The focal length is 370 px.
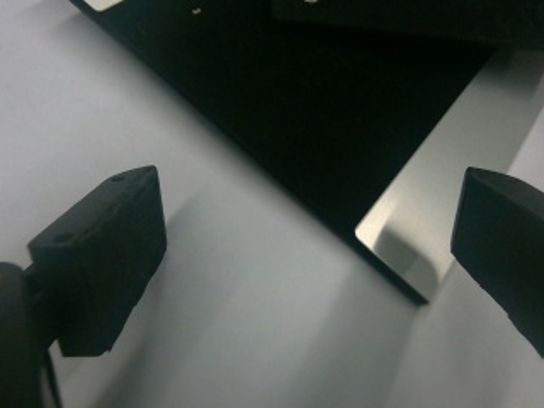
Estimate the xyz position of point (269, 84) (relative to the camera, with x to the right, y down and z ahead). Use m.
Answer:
(-0.001, -0.042, 0.131)

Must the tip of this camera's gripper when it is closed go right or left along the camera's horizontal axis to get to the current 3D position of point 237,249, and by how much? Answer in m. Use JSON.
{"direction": "left", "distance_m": 0.018}

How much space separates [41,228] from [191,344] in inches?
1.93

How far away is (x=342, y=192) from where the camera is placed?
115 millimetres

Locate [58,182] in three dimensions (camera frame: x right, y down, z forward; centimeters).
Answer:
(-5.9, -0.6, 10.3)

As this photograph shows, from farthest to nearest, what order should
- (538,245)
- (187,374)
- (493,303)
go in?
1. (493,303)
2. (187,374)
3. (538,245)

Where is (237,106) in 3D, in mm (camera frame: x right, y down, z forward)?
(-11, -33, 124)

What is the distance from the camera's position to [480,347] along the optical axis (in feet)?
0.329

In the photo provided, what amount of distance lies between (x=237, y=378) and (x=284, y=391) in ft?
0.039

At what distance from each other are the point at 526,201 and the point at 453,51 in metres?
0.113

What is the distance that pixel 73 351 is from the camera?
6.2 centimetres

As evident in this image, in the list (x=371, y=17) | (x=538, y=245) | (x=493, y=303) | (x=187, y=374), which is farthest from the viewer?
(x=371, y=17)

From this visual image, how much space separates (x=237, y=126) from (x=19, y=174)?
6.3 cm

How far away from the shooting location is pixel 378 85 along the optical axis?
13.9cm

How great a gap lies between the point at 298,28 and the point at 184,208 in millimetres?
89

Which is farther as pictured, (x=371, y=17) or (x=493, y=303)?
(x=371, y=17)

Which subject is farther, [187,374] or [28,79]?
[28,79]

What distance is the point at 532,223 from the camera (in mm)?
64

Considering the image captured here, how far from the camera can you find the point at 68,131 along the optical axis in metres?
0.111

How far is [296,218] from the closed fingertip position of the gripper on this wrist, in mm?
9

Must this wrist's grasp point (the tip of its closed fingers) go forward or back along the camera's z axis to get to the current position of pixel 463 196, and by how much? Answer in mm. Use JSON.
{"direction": "back", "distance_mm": 24}

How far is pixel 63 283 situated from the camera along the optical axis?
0.057 meters

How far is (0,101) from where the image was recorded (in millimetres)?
112

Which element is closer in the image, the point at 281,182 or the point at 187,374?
the point at 187,374

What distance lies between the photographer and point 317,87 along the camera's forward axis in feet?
0.438

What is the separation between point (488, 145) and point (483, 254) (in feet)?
0.247

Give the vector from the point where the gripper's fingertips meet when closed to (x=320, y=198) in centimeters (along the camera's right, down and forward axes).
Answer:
(0.6, 0.3, 0.5)
